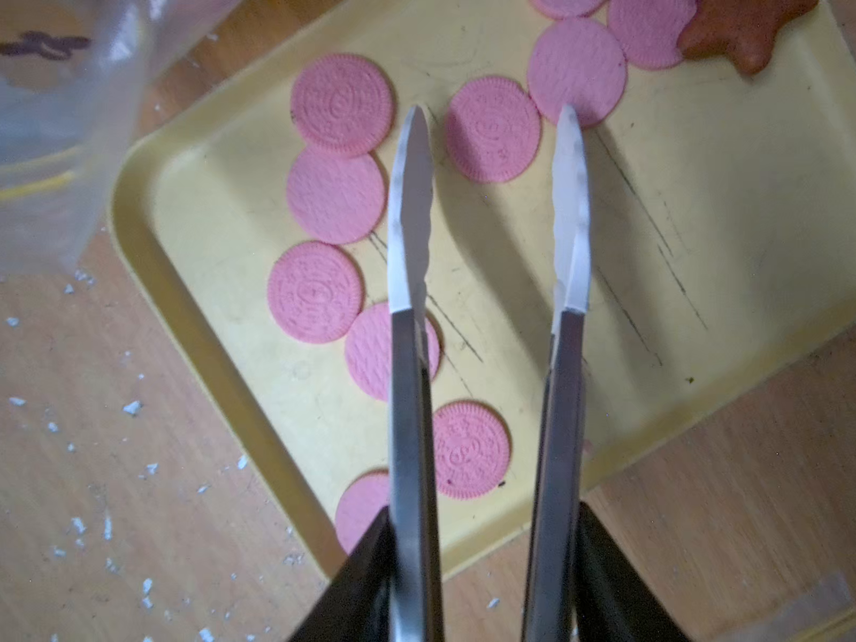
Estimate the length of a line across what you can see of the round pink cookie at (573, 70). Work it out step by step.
Actual size ≈ 4.3 cm
Edges: (528, 64), (625, 77)
Apparent size = √((625 - 528)² + (77 - 64)²) = 98 px
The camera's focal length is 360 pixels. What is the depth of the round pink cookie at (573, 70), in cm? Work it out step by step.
Distance = focal length · actual size / apparent size = 360 · 4.3 / 98 = 15.8 cm
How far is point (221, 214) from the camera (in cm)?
16.2
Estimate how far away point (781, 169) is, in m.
0.164
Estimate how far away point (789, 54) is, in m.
0.161
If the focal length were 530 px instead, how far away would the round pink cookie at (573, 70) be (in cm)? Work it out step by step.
Distance = focal length · actual size / apparent size = 530 · 4.3 / 98 = 23.3 cm
